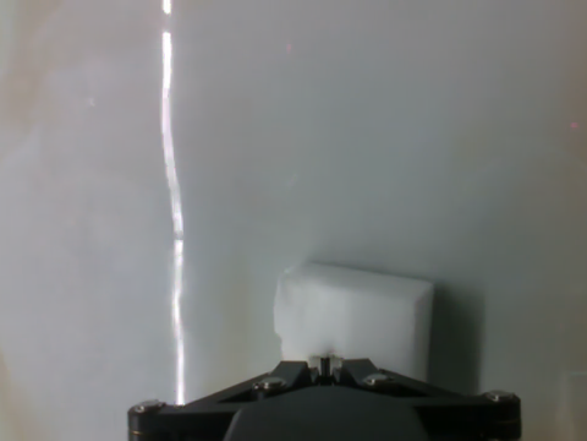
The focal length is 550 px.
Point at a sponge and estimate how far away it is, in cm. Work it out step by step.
Location: (350, 312)
Edges: (274, 307), (429, 331)
Apparent size = sqrt((429 - 274)**2 + (331 - 307)**2) = 157 px
Real size ~ 7.3 cm
Depth = focal length * real size / apparent size = 550 * 7.3 / 157 = 25.6 cm
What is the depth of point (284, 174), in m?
0.271
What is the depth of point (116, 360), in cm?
32.1
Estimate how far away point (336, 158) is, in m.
0.261
